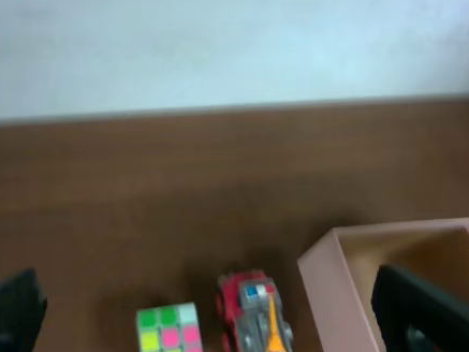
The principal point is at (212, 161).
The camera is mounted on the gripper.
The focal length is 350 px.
Q: Vector, fingertips to the small toy truck, camera axes x right, y down, z forward, cm.
A: (4.6, 12.9, 23.2)
